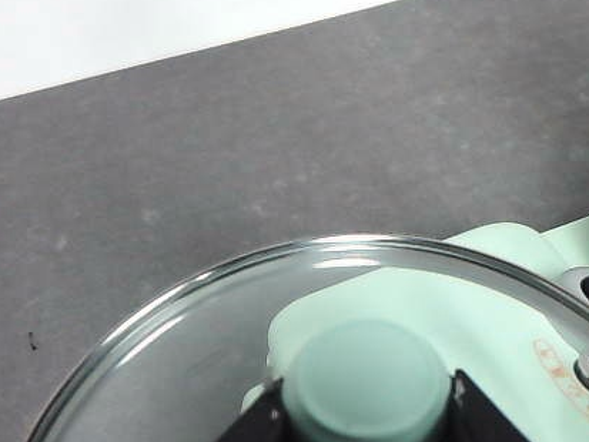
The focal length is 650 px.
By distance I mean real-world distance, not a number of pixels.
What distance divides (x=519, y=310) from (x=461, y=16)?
1.789 feet

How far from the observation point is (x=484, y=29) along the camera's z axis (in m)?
0.638

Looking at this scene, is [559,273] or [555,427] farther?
[559,273]

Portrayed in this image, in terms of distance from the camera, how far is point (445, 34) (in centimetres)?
63.8

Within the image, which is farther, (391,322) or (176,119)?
(176,119)

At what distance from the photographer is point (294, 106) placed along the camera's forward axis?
0.582 metres

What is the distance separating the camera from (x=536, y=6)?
65.8 cm

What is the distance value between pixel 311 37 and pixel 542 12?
0.238 metres

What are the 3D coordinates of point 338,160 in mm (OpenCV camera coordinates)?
(36, -50, 530)

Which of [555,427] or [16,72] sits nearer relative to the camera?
[555,427]

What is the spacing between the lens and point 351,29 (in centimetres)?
65.6

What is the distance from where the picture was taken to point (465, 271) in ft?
0.604

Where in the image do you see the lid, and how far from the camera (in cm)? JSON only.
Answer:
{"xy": [372, 398], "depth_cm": 9.6}

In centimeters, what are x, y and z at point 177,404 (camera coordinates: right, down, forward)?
(-3.0, 4.7, 17.0)

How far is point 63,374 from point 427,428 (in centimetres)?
36.9

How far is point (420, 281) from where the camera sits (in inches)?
7.34

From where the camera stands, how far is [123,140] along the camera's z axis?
1.863 ft

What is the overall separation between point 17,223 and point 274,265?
0.381 m
